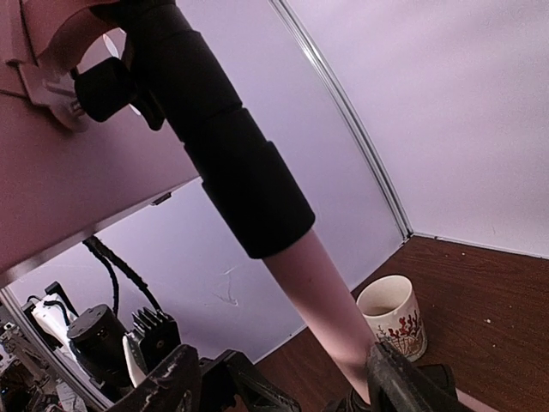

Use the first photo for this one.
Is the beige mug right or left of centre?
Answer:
Right.
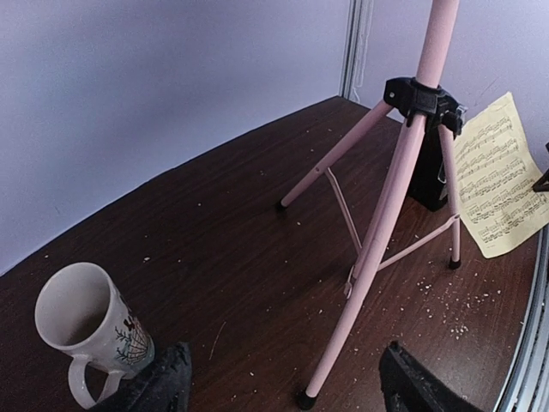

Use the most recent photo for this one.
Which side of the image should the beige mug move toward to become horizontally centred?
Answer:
Right.
